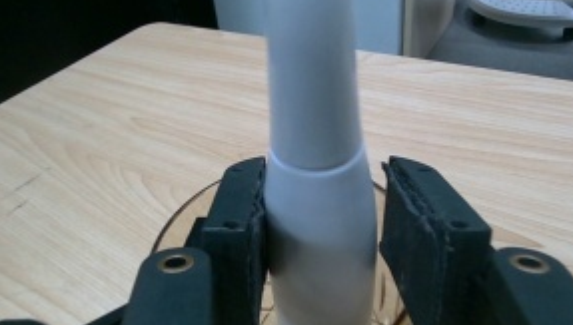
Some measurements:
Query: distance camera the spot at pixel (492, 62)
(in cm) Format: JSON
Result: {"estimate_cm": 147.4}
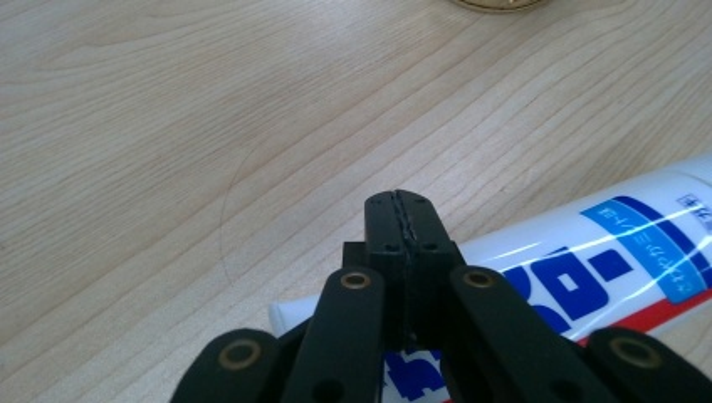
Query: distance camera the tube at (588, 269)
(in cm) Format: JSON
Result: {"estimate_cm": 9.8}
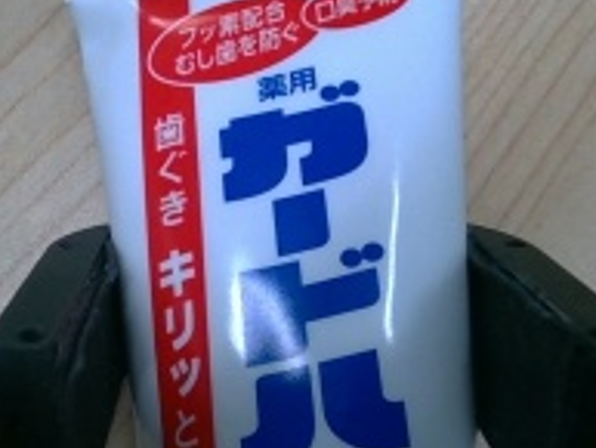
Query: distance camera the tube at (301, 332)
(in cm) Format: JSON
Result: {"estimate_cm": 8.3}
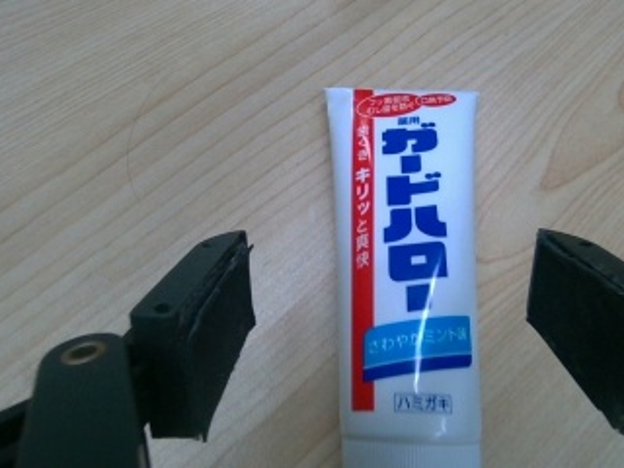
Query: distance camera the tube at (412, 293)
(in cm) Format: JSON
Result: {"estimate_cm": 11.8}
